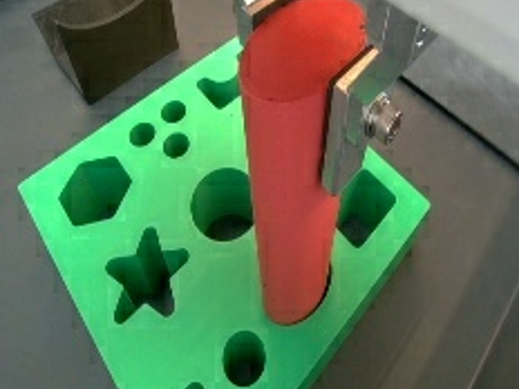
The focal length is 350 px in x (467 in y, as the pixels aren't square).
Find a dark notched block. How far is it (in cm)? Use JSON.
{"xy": [101, 34], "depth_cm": 35.7}
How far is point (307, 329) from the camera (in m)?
0.224
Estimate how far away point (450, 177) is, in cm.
35.1
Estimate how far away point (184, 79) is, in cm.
32.4
